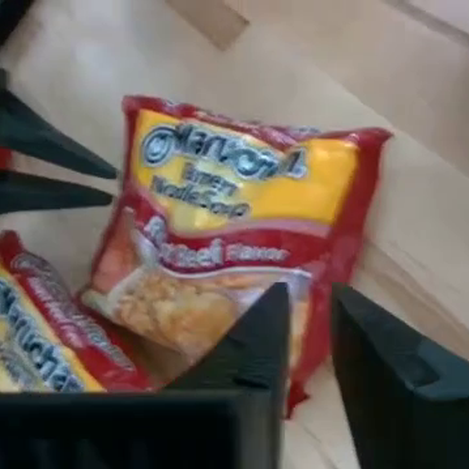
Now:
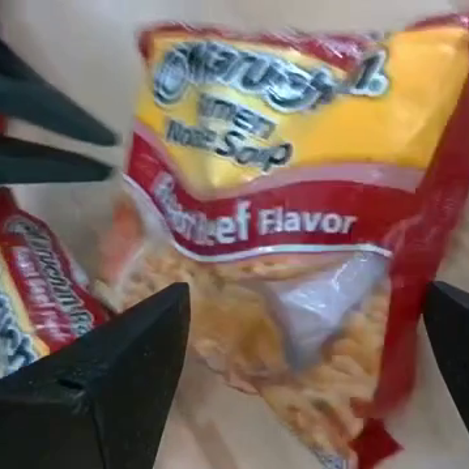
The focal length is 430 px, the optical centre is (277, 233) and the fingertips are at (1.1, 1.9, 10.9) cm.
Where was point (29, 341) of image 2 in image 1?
[55, 349]
